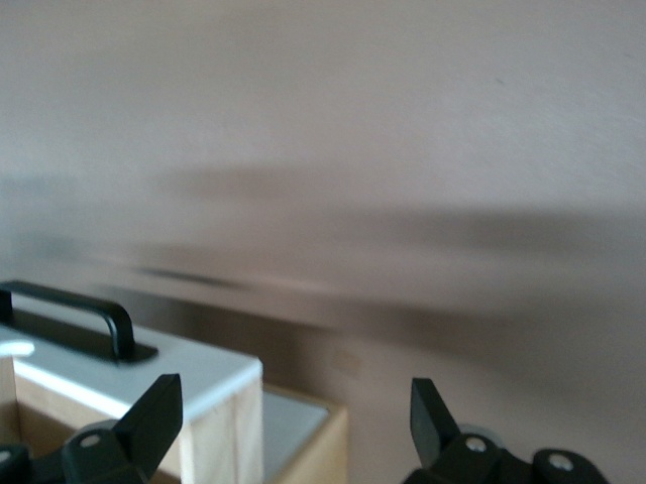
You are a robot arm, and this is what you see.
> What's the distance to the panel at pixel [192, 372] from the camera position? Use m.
around 0.243 m
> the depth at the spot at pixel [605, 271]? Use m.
around 0.254 m
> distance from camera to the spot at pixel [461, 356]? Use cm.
around 30.5 cm
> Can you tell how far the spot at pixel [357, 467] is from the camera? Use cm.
around 36.5 cm
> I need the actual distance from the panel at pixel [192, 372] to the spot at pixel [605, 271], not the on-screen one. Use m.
around 0.274 m
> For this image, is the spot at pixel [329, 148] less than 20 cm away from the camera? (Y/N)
N
